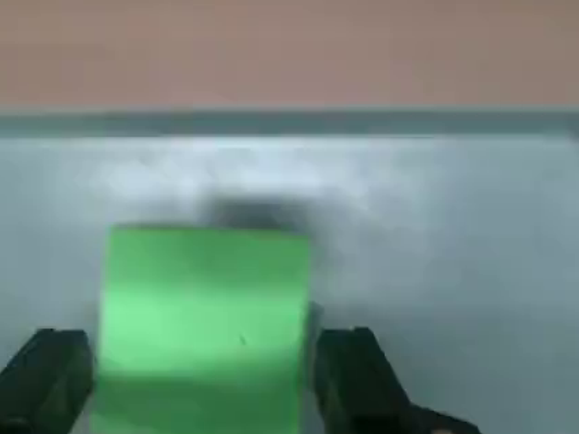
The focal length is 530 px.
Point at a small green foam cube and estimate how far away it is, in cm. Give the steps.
Position in the image: (204, 333)
Endpoints: (99, 326), (305, 345)
Size in pixels = √((305 − 99)² + (345 − 326)²) = 207 px
Physical size ≈ 5.8 cm
Distance = focal length × physical size ÷ size in pixels = 530 × 5.8 ÷ 207 = 14.9 cm
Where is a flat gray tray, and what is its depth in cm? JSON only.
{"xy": [512, 252], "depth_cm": 21.0}
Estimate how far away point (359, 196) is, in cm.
21.4
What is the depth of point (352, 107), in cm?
20.5
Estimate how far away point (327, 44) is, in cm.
21.9
